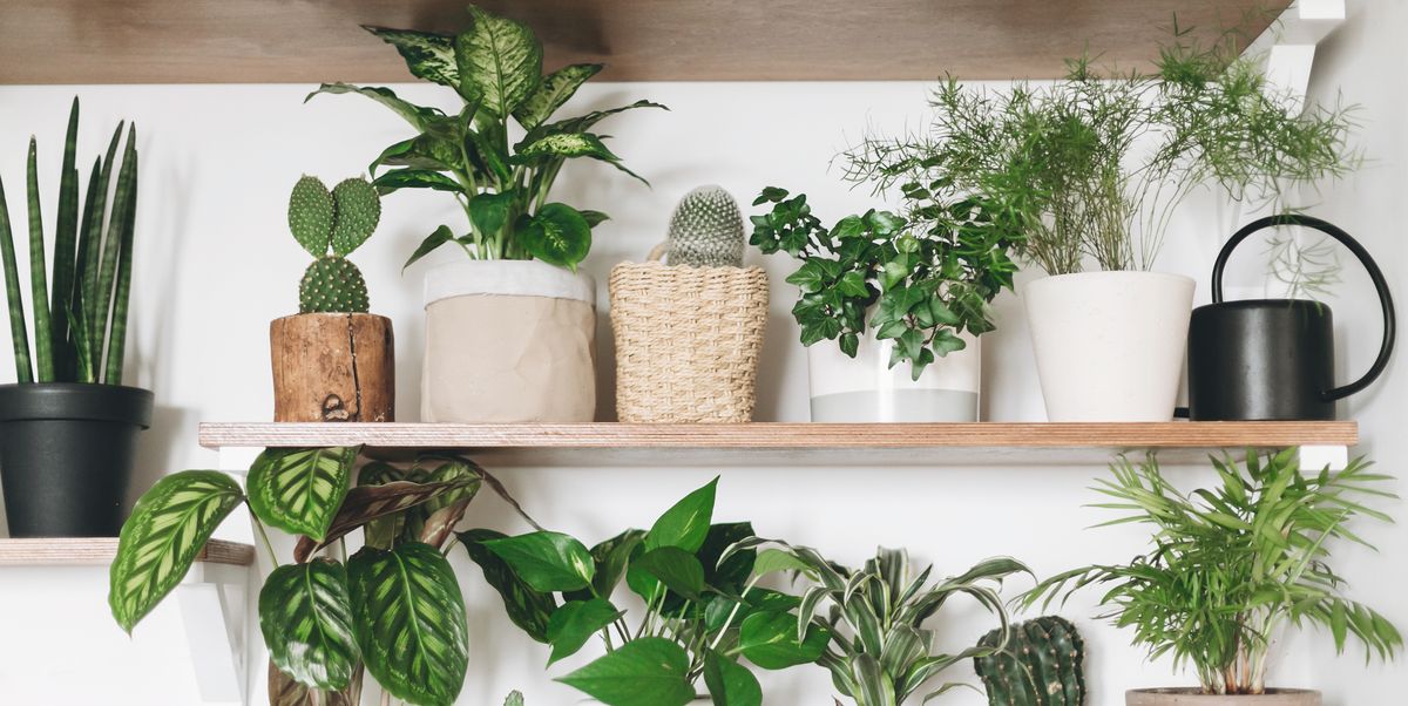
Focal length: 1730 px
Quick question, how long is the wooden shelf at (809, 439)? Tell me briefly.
close to 3.2 ft

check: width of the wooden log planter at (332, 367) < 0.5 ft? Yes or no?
yes

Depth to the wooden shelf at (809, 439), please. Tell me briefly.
Close to 4.7 ft.

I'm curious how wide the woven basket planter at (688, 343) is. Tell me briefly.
Just about 0.4 ft.

